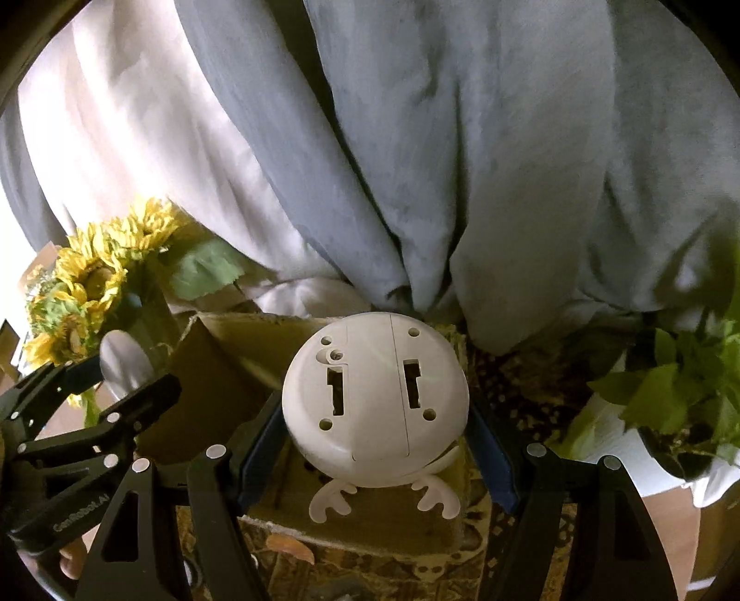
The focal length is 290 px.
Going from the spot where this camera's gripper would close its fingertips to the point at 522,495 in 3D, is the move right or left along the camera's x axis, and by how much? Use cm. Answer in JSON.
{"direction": "right", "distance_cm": 3.6}

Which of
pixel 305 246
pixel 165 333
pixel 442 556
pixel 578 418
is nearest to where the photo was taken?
pixel 442 556

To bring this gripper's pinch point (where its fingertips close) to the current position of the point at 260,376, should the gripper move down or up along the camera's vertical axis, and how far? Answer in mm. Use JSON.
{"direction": "down", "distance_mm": 28}

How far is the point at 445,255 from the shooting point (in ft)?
0.811

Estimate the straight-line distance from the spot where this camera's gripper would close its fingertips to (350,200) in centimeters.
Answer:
14.3

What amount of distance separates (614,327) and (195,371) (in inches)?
17.93

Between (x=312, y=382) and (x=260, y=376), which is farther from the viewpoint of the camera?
(x=260, y=376)

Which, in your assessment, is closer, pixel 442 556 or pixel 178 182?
pixel 442 556

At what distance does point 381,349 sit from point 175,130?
0.989 ft

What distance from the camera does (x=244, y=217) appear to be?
11.08 inches

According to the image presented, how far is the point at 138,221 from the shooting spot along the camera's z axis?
7.91 inches

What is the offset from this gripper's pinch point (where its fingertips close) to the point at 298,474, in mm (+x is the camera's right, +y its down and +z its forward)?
(-82, 129, 132)

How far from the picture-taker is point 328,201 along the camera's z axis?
0.199m

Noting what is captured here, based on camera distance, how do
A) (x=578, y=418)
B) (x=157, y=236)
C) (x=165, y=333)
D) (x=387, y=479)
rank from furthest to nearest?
(x=165, y=333) → (x=157, y=236) → (x=578, y=418) → (x=387, y=479)

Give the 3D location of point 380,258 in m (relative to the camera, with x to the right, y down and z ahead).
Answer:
(0.005, -0.052, 0.249)

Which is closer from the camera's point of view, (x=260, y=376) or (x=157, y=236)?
(x=157, y=236)

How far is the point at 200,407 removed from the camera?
0.748ft

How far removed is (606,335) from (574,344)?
4.5 cm

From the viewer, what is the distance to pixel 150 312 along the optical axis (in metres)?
0.247

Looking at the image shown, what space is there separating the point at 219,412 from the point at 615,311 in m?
0.470

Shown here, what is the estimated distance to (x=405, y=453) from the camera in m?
0.078

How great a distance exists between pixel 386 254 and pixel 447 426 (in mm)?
188

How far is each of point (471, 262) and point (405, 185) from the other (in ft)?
0.254

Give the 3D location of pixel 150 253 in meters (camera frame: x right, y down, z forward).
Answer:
(-0.225, -0.064, 0.215)

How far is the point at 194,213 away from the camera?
25.1cm

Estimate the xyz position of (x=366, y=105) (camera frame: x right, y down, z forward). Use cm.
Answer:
(-0.5, -13.5, 14.5)

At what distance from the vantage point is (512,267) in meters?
0.182
